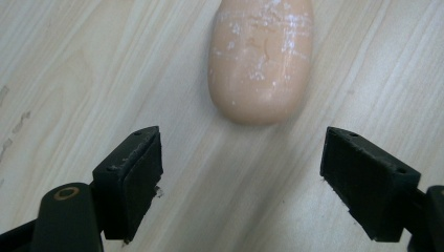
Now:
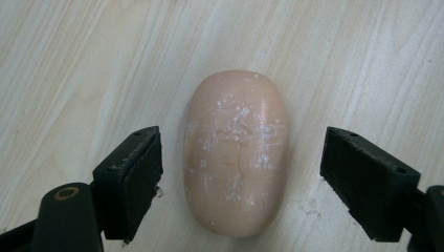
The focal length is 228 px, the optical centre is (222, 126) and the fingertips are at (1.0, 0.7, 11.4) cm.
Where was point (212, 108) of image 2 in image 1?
out of view
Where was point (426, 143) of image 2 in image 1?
out of view
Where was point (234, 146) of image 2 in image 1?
[263, 30]
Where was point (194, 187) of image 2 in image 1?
[219, 68]
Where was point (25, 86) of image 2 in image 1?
out of view
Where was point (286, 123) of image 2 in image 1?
[312, 20]
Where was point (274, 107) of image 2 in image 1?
[304, 2]
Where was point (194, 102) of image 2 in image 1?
out of view
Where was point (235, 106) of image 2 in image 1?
out of view
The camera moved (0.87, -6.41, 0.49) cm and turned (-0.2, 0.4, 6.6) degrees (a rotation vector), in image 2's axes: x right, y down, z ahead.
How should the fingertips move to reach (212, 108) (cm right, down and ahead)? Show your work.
Same point in image 1: out of view, so can't triangulate
Depth ≈ 12.1 cm
Right of the camera = (x − centre x) × depth ÷ focal length = (212 − 222) × 12.1 ÷ 228 = -0.5 cm
Down from the camera = (y − centre y) × depth ÷ focal length = (108 − 126) × 12.1 ÷ 228 = -1.0 cm
Offset = (right, down, depth) − fingertips = (-0.5, -1.0, 12.1) − (1.0, 0.7, 11.4) = (-1.5, -1.7, 0.7) cm
Between the fingers? maybe
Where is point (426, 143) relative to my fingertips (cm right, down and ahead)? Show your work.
Same point in image 1: out of view, so can't triangulate
Depth ≈ 13.3 cm
Right of the camera ≈ 12.1 cm
Down from the camera ≈ 1.0 cm
Offset = (right, down, depth) − fingertips = (12.1, 1.0, 13.3) − (1.0, 0.7, 11.4) = (11.1, 0.3, 1.9) cm
Between the fingers? no
